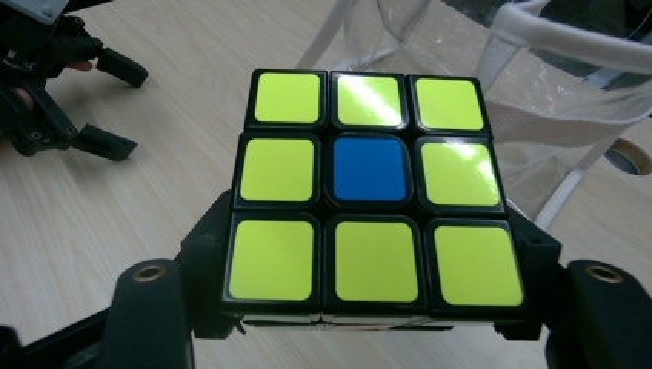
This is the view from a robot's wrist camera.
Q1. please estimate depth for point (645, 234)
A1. Around 28.9 centimetres

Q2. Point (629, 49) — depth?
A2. Around 12.2 centimetres

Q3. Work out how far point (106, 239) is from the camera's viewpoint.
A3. Around 25.0 centimetres

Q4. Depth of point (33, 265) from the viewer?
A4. Around 23.5 centimetres

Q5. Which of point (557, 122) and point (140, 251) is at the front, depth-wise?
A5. Point (557, 122)

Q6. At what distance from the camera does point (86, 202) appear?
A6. Around 26.6 centimetres

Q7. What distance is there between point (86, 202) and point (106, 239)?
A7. Around 4.1 centimetres

